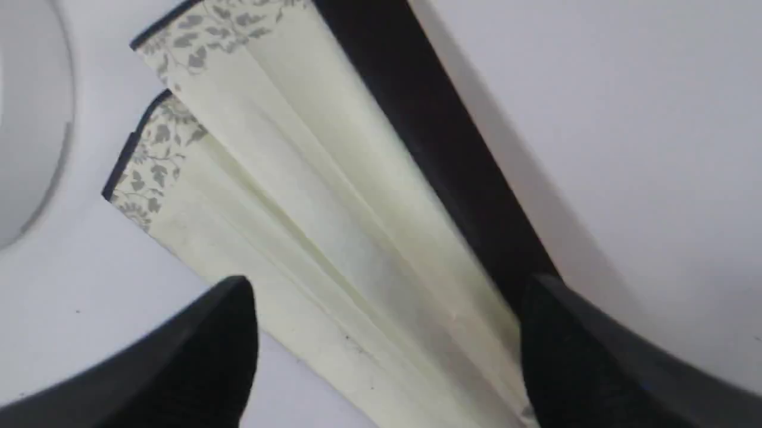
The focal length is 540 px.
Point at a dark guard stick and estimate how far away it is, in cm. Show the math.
Location: (440, 154)
Edge pixels: (415, 161), (474, 125)
Apparent span = sqrt((474 - 415)^2 + (161 - 125)^2) = 69 px
Actual span ≈ 2.2 cm
Distance = focal length * actual span / apparent span = 540 * 2.2 / 69 = 17.2 cm
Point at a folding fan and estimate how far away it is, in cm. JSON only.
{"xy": [333, 208], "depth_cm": 18.9}
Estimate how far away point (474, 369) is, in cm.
17.3
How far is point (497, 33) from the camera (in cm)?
17.3
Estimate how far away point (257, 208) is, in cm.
20.5
